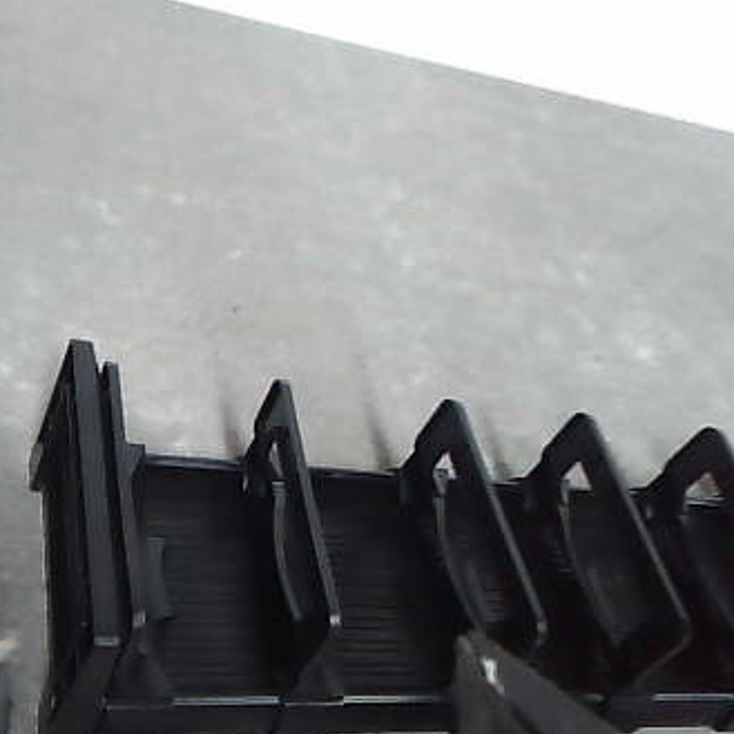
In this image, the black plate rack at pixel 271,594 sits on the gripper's right.
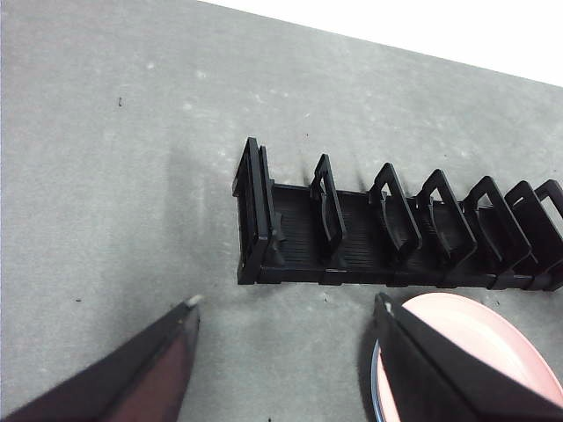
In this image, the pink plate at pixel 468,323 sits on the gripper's right.
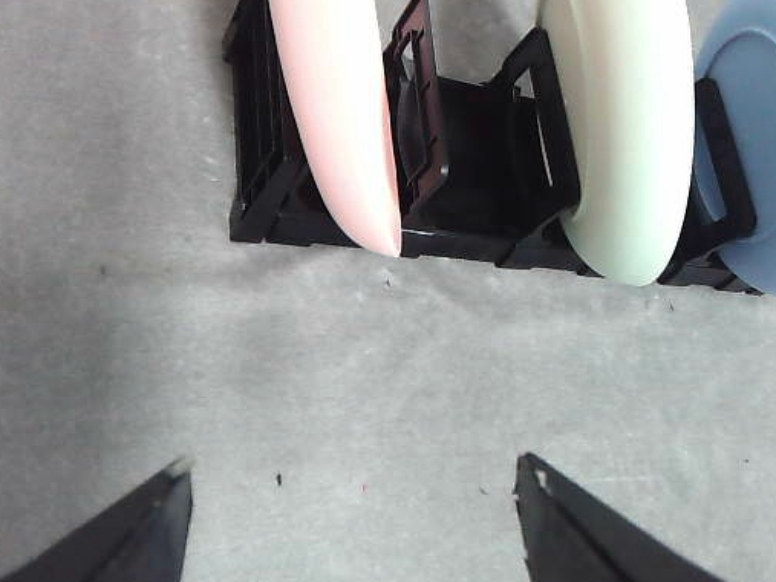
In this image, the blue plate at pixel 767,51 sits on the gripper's right.
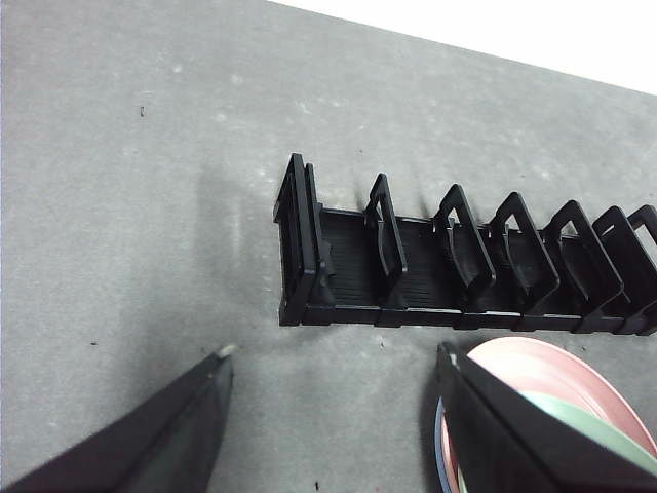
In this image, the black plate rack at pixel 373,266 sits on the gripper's right.
